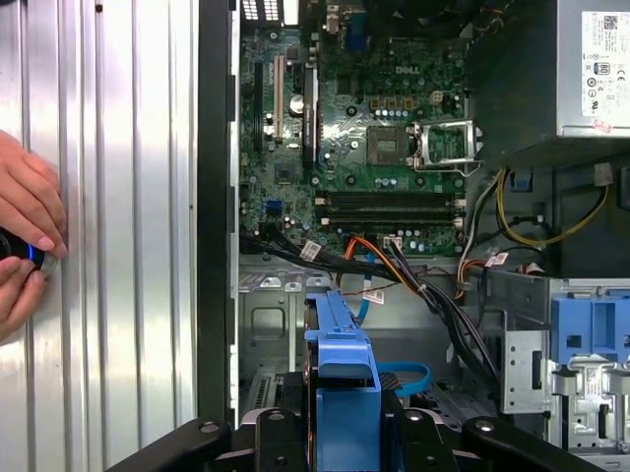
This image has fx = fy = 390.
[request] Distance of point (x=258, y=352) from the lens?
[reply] 432mm.
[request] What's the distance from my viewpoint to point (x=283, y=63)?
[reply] 410mm.
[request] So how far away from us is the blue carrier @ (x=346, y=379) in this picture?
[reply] 130mm.
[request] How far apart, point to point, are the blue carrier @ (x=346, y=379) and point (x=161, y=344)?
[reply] 358mm.
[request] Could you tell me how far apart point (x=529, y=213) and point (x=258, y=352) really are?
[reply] 343mm.
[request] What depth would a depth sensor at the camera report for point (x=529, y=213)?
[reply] 441mm.
